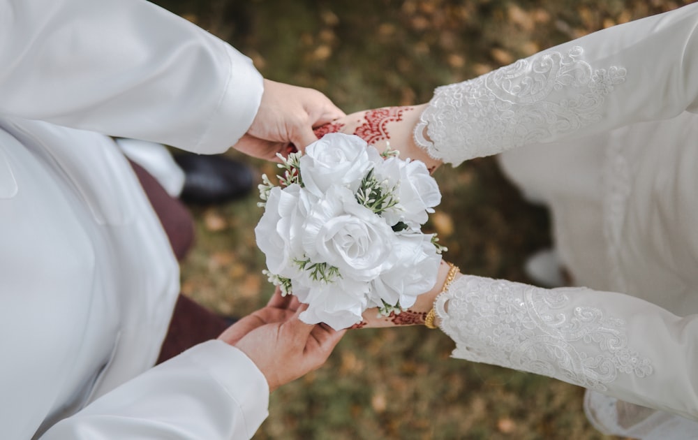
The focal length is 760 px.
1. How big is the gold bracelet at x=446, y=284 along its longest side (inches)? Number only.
2.9
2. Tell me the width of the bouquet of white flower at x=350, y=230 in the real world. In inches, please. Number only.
6.3
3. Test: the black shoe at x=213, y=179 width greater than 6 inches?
no
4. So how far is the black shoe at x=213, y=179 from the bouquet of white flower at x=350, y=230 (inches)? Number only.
25.6
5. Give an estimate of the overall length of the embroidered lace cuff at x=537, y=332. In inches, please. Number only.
8.7
